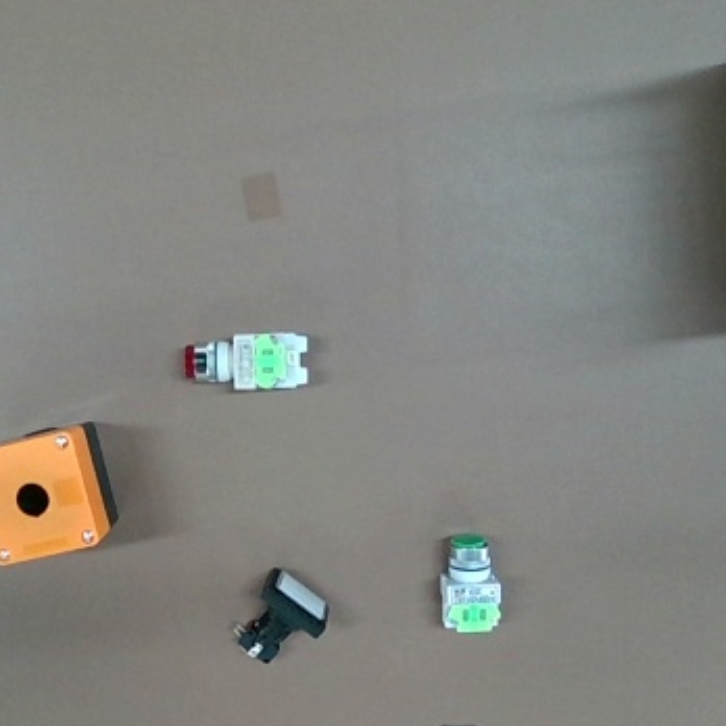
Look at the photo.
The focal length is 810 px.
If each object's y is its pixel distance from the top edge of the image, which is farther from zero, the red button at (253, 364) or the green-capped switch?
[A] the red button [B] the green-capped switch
[B]

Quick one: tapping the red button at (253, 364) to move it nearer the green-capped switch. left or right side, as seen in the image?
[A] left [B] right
[A]

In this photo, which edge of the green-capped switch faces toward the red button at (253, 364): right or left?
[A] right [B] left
[B]

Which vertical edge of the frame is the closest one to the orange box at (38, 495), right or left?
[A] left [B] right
[A]

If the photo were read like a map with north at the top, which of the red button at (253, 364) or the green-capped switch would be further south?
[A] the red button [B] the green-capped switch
[B]

